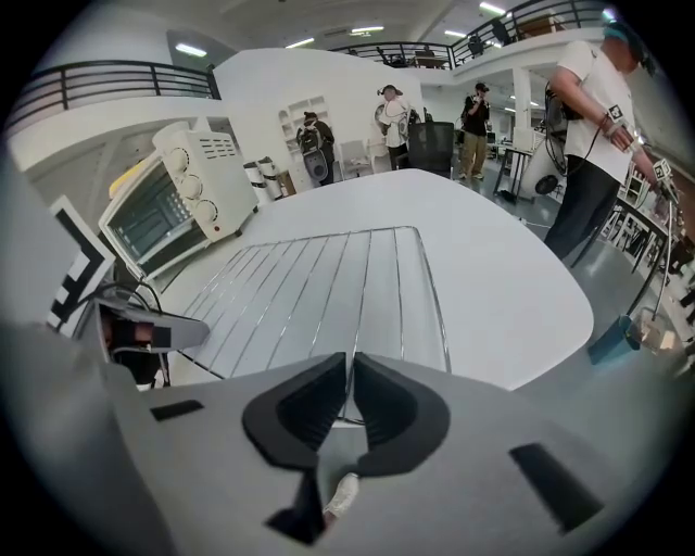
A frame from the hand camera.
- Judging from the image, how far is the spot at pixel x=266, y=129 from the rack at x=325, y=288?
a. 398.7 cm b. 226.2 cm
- a.
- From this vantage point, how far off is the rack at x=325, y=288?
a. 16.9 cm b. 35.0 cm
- a.
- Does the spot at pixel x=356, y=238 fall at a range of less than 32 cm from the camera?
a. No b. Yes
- b.
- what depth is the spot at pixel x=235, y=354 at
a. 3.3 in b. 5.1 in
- b.
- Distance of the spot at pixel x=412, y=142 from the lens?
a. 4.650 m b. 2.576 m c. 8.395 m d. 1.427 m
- d.
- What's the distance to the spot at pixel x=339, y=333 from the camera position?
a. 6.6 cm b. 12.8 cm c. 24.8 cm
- b.
